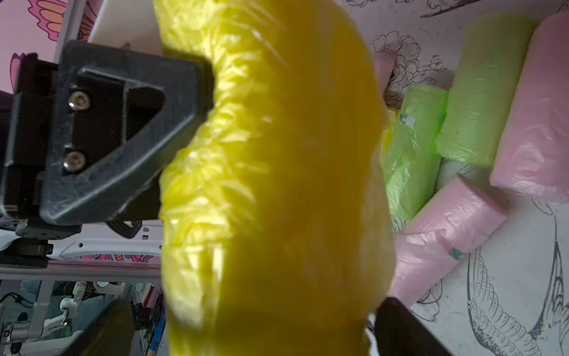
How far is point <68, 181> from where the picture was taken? 10.5 centimeters
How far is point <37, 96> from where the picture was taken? 11.4 centimeters
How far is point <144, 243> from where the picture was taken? 46.4 centimeters
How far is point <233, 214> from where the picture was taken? 7.4 centimeters
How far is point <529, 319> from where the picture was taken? 30.3 centimeters
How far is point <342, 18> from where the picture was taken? 8.8 centimeters
